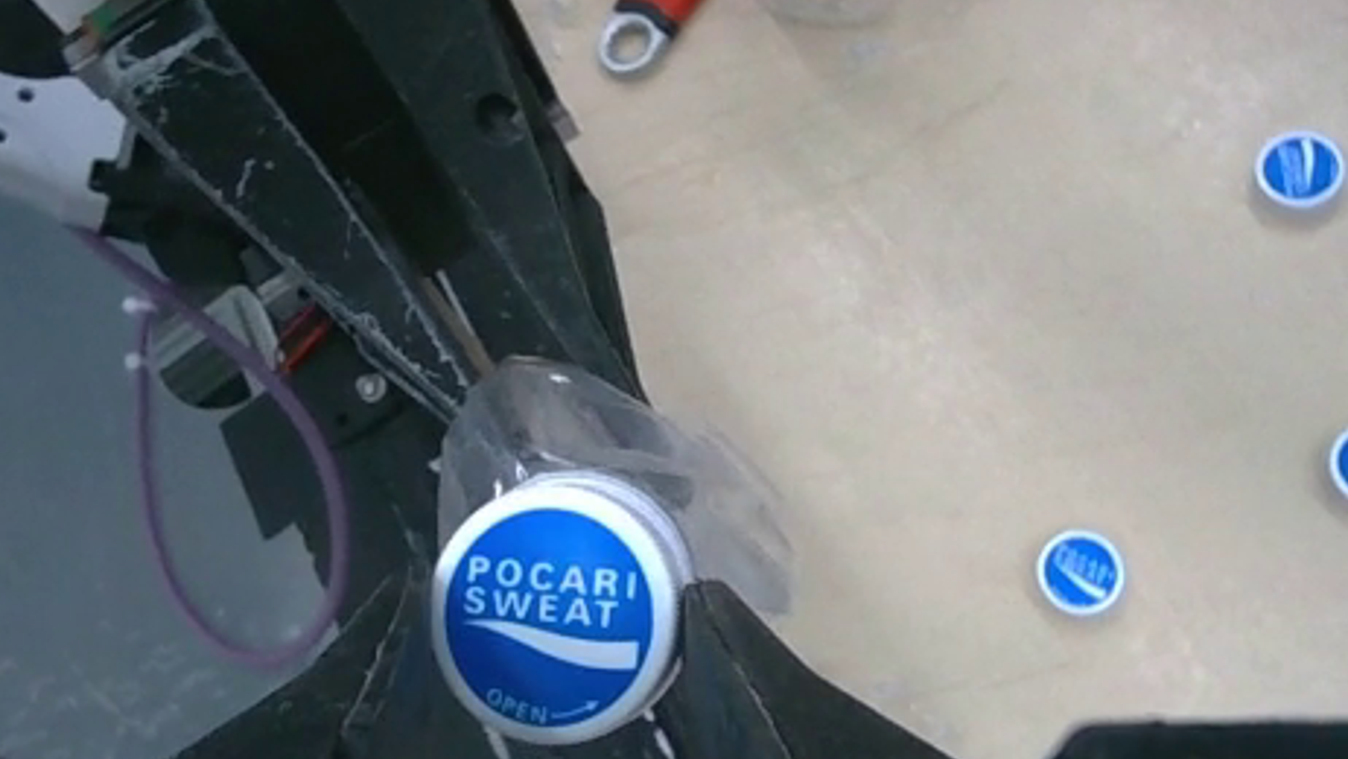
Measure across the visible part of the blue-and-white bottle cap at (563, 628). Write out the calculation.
True span ~ 3.0 cm
Opposite edges: (563, 474), (563, 742)
Span in the image = 742 - 474 = 268 px
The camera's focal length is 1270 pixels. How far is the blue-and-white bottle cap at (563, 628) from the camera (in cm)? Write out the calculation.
Distance = focal length * true span / span in the image = 1270 * 3.0 / 268 = 14.2 cm
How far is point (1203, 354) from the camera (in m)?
0.466
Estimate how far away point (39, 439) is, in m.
0.658
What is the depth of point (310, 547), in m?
0.577
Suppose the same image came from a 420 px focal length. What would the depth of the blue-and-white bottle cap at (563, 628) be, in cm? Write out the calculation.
Distance = focal length * true span / span in the image = 420 * 3.0 / 268 = 4.7 cm
